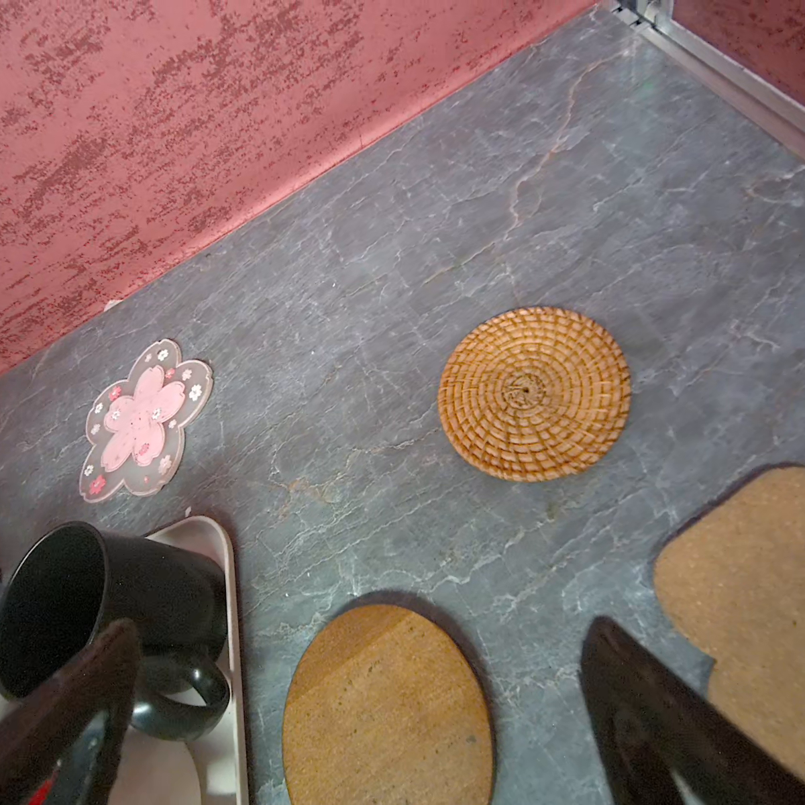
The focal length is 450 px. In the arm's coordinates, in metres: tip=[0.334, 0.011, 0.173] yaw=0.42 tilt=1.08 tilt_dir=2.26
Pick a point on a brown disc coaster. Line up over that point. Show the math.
Brown disc coaster: pixel (386, 702)
Spot straight below the gripper: (507, 676)
Offset right in the picture ≈ -0.057 m
Offset up in the picture ≈ -0.011 m
Picture right, in the arm's axes = (cos(yaw), sin(yaw)) = (cos(0.42), sin(0.42)) = (0.913, 0.408)
Picture up, in the arm's axes = (-sin(yaw), cos(yaw)) = (-0.408, 0.913)
Move = offset right * picture right + offset up * picture up = -0.057 * (0.913, 0.408) + (-0.011) * (-0.408, 0.913) = (-0.048, -0.033) m
Target = tip + move = (0.334, 0.011) + (-0.048, -0.033) = (0.286, -0.022) m
Length of the move = sqrt((-0.048)^2 + (-0.033)^2) = 0.058 m
Lined up before the move (within 0.02 m)? 0.058 >= 0.02, so no
